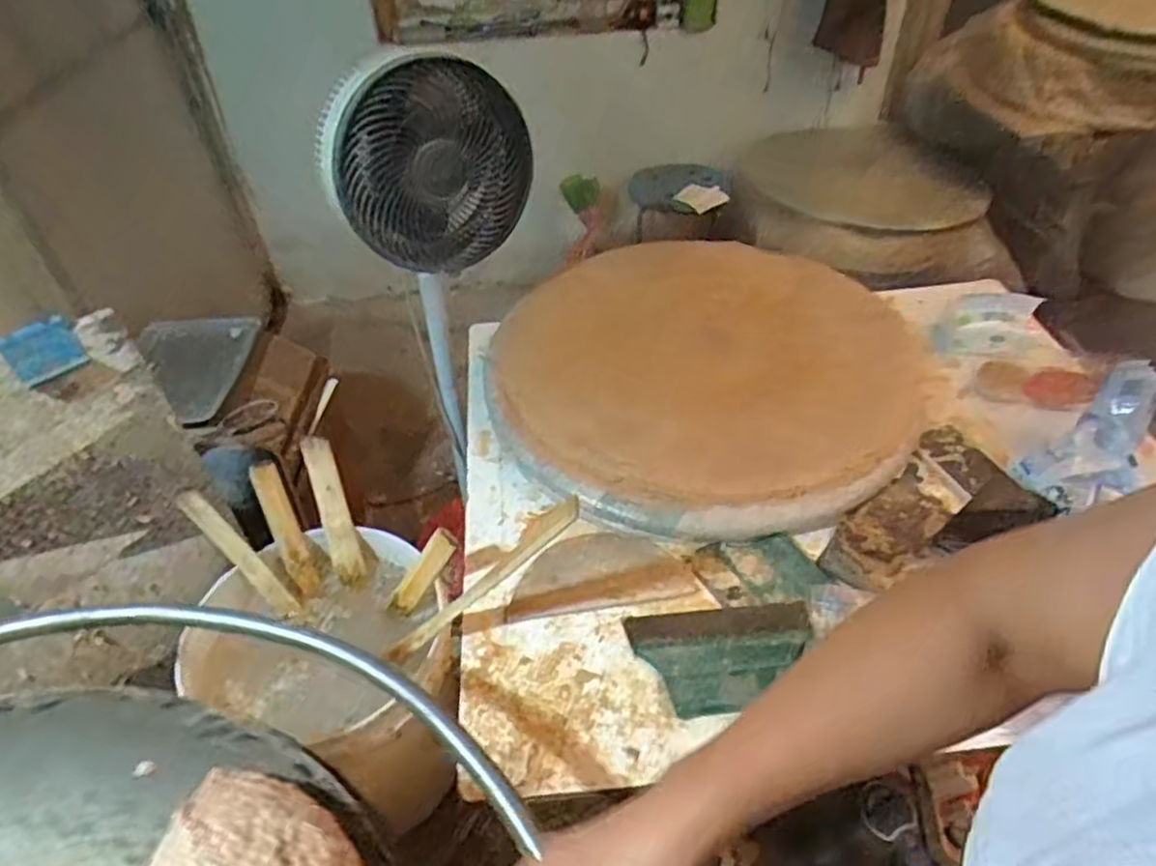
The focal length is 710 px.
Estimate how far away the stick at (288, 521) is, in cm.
87.1
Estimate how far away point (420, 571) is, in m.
0.815
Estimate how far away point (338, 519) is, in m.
0.870
